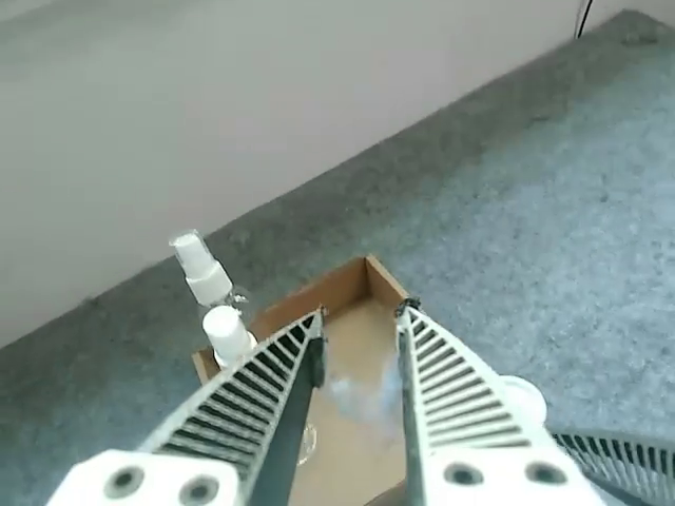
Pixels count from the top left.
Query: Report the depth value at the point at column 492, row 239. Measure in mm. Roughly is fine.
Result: 411
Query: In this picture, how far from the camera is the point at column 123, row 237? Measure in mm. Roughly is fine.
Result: 445
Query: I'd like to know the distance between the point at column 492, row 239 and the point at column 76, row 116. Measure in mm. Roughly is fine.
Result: 350
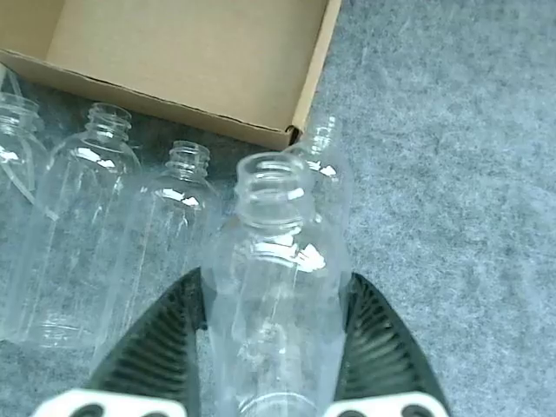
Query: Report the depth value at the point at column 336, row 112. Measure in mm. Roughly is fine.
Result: 214
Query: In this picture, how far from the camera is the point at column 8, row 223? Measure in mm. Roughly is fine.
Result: 200
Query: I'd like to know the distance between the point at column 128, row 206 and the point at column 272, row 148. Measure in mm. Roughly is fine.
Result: 81
